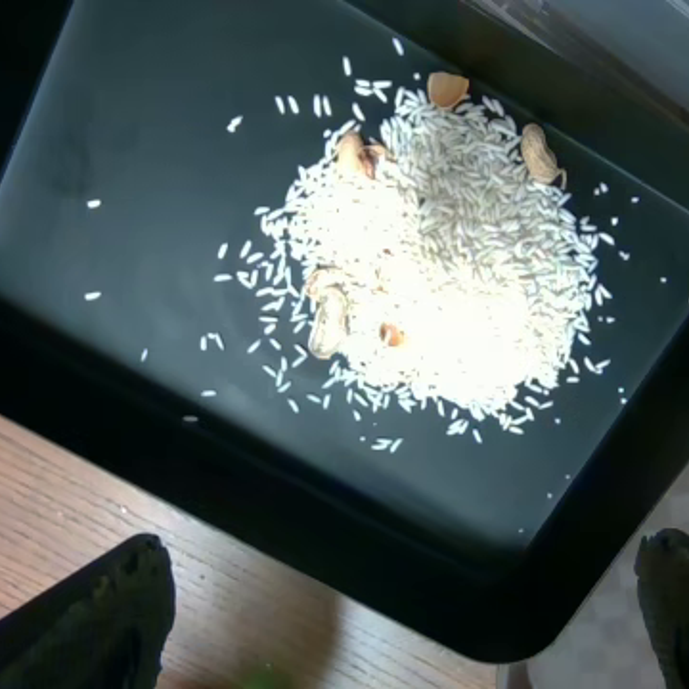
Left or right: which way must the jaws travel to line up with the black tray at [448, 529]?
right
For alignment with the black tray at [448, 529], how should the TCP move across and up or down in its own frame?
right: 20 mm, down: 108 mm
